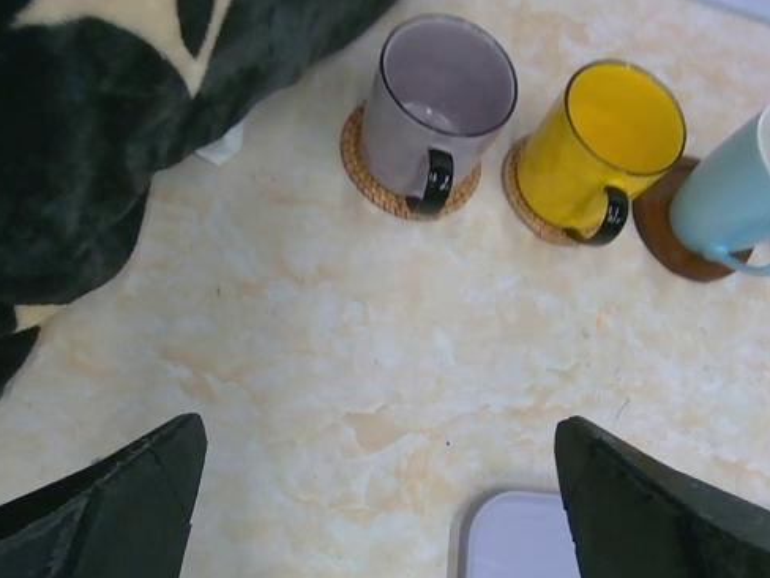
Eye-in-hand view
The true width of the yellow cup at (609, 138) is 8.0 centimeters.
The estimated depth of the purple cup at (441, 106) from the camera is 45.3 centimeters.
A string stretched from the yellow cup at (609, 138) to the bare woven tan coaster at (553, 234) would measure 8.3 centimeters.
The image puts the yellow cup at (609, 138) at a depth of 46.0 centimeters.
